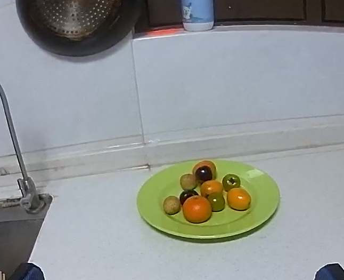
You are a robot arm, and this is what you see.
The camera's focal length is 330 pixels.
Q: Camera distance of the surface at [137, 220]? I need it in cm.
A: 47.9 cm.
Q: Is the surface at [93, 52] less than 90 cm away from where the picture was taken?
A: Yes.
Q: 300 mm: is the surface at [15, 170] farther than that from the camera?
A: Yes.
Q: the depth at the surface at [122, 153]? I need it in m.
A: 0.629 m.
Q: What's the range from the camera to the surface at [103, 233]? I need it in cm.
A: 45.4 cm.
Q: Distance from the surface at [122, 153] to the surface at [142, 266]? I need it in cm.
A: 28.3 cm.
